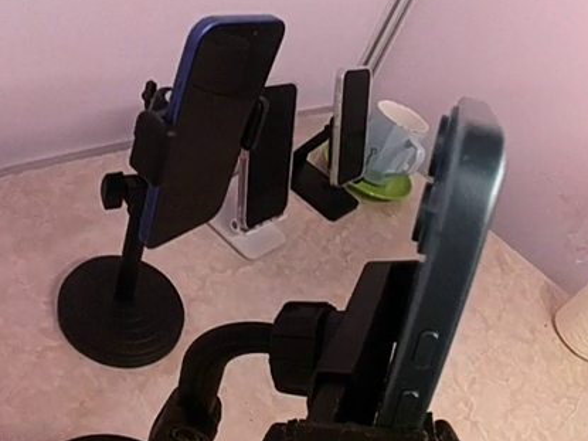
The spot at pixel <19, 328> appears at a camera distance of 0.364m.
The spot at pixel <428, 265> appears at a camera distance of 0.067m.
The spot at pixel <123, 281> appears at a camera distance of 0.388m.
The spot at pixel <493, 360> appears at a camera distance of 0.547m.
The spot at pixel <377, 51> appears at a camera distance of 0.911m.
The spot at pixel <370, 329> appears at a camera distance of 0.097m.
